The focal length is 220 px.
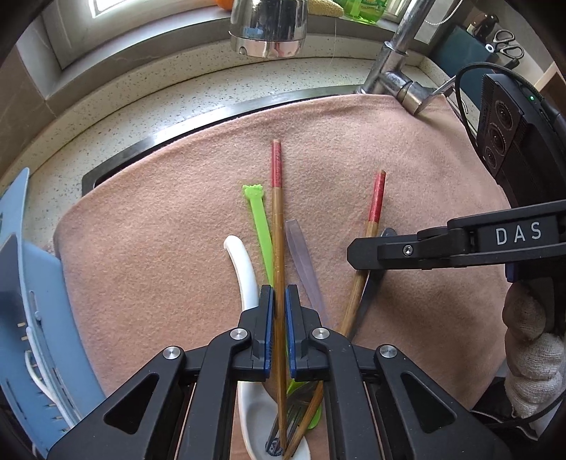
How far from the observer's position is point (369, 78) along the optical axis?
0.219 metres

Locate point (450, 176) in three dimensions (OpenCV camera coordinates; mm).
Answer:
(191, -65, 180)

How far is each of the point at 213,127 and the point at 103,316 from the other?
16.8cm

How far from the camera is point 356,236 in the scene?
0.484 feet

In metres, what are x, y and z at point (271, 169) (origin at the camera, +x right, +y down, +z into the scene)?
(-0.006, -0.048, 0.153)

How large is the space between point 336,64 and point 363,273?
0.353 meters

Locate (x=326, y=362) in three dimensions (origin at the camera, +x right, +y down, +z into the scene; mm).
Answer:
(17, 46, 67)

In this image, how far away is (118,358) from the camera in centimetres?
10.1

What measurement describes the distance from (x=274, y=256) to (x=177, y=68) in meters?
0.279

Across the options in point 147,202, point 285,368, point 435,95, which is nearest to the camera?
point 285,368

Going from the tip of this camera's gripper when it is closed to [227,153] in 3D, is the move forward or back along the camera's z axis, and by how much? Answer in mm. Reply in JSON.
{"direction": "forward", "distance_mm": 23}

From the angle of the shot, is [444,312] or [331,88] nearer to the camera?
[444,312]

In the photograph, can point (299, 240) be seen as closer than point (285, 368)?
No

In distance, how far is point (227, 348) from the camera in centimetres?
6.9

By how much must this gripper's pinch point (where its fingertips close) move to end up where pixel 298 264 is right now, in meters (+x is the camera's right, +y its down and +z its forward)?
(0.012, -0.016, 0.006)

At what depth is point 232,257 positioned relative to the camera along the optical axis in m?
0.131

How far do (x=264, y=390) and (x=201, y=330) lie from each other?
0.055 m

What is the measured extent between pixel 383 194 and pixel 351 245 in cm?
6.7

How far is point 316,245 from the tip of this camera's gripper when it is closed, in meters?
0.039

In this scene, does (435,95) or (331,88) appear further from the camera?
(331,88)

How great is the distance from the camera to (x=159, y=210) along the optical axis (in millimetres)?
135

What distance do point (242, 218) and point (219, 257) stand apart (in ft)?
0.098

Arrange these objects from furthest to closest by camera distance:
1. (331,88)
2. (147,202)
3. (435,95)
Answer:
(331,88) > (435,95) > (147,202)

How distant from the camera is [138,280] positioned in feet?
0.394

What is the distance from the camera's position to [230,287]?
5.05 inches

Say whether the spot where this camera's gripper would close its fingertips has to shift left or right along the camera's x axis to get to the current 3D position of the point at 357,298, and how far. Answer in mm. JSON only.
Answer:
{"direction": "right", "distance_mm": 52}

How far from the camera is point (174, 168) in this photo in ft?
0.475
